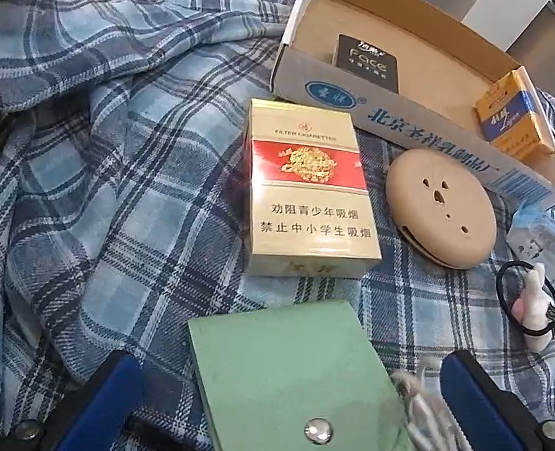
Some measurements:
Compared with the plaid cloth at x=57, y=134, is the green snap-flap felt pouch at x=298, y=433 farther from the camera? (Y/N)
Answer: N
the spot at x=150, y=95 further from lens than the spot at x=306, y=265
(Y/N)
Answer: Y
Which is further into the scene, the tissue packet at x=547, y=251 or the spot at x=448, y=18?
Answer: The spot at x=448, y=18
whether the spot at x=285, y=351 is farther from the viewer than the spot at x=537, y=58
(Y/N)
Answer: N
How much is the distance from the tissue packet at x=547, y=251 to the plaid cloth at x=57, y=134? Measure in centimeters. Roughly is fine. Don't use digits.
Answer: Thirty-two centimetres
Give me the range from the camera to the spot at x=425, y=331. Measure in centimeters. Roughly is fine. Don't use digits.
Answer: Seventeen centimetres
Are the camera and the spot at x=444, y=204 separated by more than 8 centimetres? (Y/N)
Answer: Y
